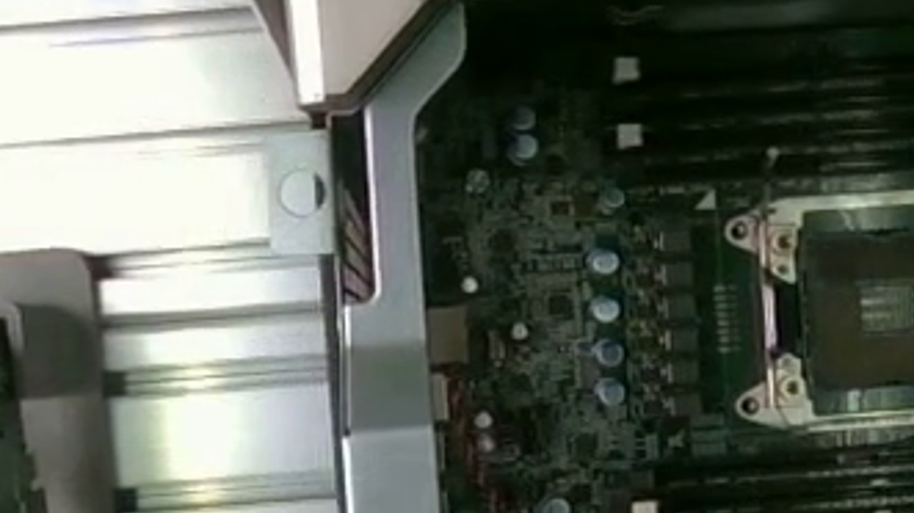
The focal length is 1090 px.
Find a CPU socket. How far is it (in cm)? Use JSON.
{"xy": [879, 290], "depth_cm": 34.7}
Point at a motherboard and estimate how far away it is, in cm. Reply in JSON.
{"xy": [873, 365], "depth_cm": 34.7}
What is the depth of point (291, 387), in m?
0.366
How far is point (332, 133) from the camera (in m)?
0.213
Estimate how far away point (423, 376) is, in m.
0.208
